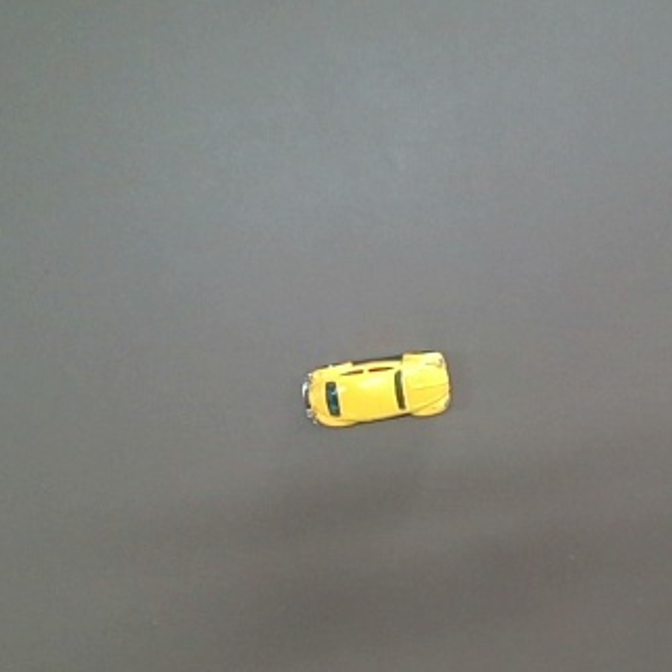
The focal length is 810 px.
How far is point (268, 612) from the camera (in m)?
0.653
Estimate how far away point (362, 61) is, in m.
0.585
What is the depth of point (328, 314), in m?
0.616
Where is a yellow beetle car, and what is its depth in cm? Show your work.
Pixel: (374, 389)
Edges: (306, 399), (449, 381)
Span in the image = sqrt((449 - 306)**2 + (399 - 381)**2) = 144 px
Real span ~ 10.7 cm
Depth = focal length * real span / span in the image = 810 * 10.7 / 144 = 60.2 cm
